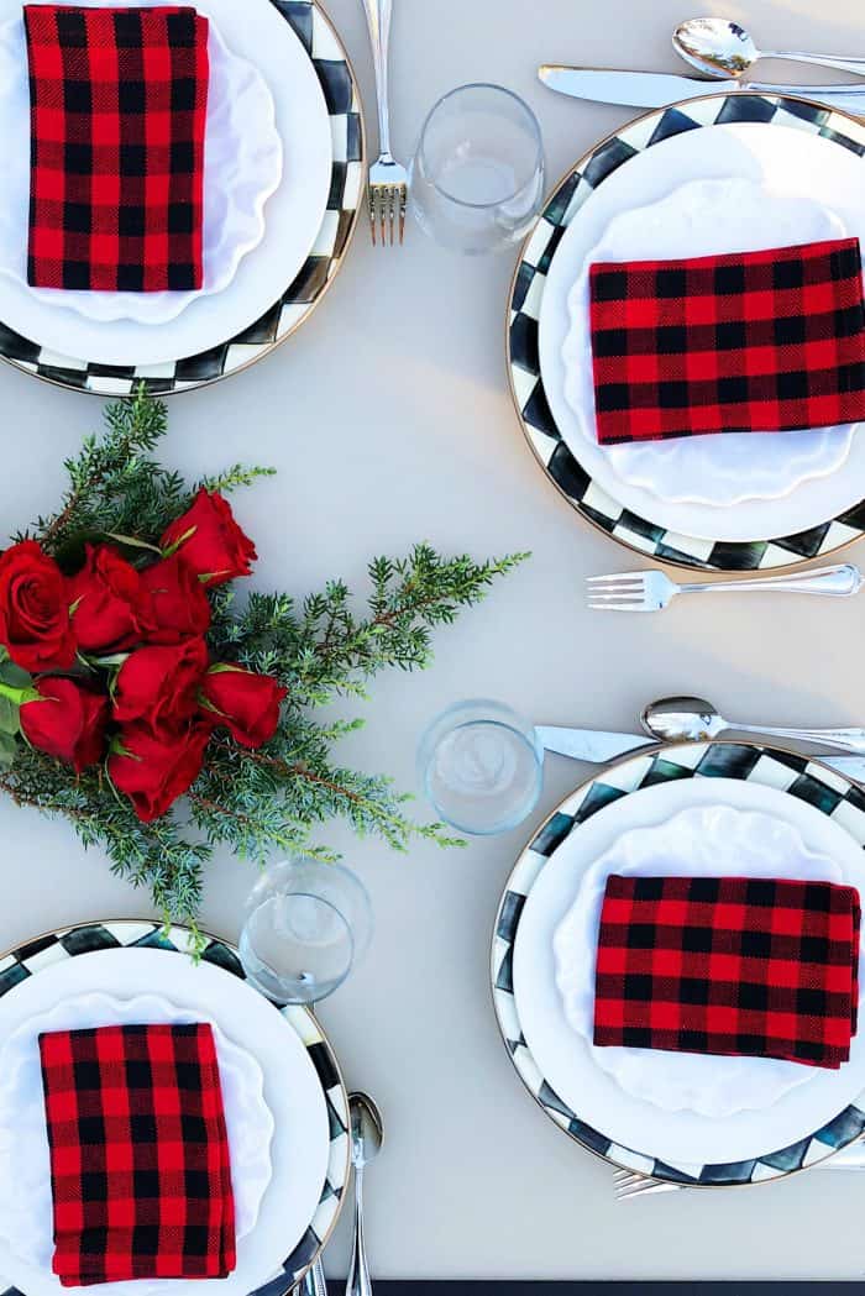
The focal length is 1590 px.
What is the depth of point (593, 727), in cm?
105.8
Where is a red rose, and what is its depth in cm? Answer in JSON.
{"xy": [106, 602], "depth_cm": 86.7}
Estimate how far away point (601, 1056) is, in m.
1.03
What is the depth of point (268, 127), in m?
0.99
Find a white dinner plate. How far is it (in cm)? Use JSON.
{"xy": [706, 454], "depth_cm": 101.4}
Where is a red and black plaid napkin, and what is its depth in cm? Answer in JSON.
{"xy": [137, 1154], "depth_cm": 102.8}
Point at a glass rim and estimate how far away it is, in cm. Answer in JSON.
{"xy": [531, 125], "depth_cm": 97.8}
